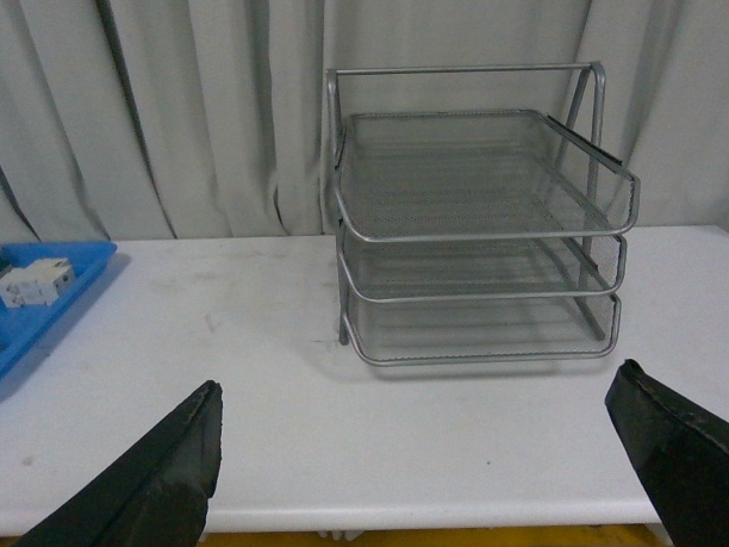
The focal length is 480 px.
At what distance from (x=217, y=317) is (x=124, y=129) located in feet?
0.995

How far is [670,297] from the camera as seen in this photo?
58.2 cm

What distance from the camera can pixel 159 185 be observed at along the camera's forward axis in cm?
68.2

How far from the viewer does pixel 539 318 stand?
1.784ft

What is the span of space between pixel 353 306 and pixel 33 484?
1.103ft

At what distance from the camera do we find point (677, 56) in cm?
59.0

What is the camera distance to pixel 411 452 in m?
0.398

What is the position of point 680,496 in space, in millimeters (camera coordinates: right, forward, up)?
(54, 81, -38)

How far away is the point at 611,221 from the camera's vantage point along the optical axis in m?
0.460

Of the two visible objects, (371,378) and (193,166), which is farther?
(193,166)

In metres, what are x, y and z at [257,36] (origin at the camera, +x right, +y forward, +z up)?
(-0.133, 0.590, 0.296)

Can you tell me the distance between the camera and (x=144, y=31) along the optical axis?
58.0 cm

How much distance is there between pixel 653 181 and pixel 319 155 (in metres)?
0.481

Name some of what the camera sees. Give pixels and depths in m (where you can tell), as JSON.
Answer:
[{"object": "silver three-tier wire rack", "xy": [478, 223]}, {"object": "tray", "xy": [25, 319], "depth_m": 0.566}]

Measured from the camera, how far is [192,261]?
0.670 meters

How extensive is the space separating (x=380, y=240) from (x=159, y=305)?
346 millimetres

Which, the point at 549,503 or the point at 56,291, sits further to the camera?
the point at 56,291
